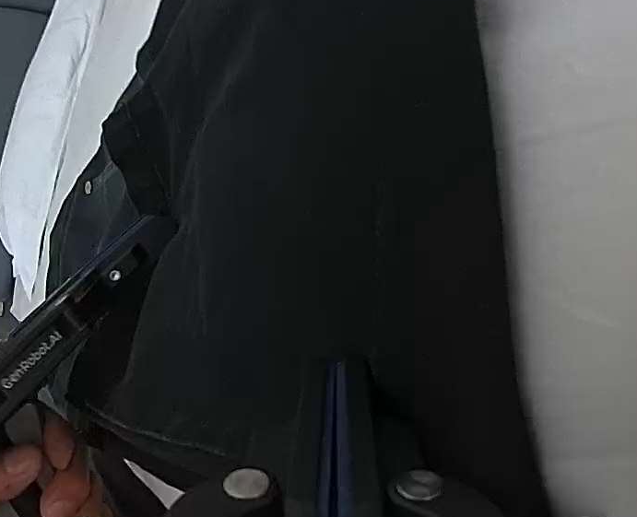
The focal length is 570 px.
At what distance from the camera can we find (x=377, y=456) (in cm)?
9.0

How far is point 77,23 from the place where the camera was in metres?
1.106

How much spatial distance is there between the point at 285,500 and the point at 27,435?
0.701 feet

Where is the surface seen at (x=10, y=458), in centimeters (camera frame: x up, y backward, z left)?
(-9.6, -22.5, 14.5)

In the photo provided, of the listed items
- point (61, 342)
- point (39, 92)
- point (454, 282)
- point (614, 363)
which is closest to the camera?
point (614, 363)

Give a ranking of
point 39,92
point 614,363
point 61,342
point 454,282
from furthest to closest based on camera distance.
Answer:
point 39,92 → point 61,342 → point 454,282 → point 614,363

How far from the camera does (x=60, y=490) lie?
23.7 centimetres

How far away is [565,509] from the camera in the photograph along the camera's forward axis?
0.245 ft

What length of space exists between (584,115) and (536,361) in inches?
1.55

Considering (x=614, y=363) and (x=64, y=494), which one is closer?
(x=614, y=363)

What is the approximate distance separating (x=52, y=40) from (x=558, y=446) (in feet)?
4.492

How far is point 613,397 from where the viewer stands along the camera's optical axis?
0.228 feet

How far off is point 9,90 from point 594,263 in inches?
63.13

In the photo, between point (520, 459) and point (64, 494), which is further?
point (64, 494)

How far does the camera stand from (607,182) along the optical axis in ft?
0.243

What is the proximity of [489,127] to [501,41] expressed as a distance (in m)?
0.017

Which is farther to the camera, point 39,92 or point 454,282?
point 39,92

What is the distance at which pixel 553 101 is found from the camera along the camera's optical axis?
0.277 feet

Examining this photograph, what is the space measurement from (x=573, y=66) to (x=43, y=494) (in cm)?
27.9

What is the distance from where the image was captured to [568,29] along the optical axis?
0.082 meters

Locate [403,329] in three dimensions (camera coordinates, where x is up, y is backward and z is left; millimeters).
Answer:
(-14, -108, -16)

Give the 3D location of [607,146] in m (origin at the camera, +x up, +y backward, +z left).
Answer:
(0.016, -0.074, -0.043)

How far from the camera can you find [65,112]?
1.019 meters
